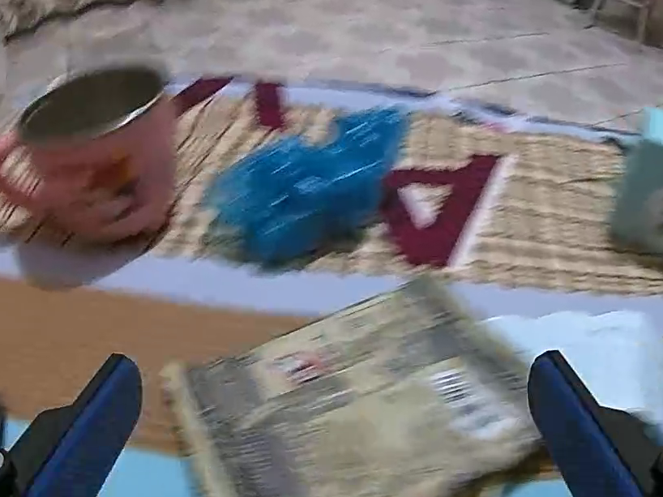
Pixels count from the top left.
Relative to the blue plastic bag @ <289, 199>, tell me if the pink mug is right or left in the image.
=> left
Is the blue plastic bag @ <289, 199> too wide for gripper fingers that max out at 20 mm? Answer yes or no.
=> yes
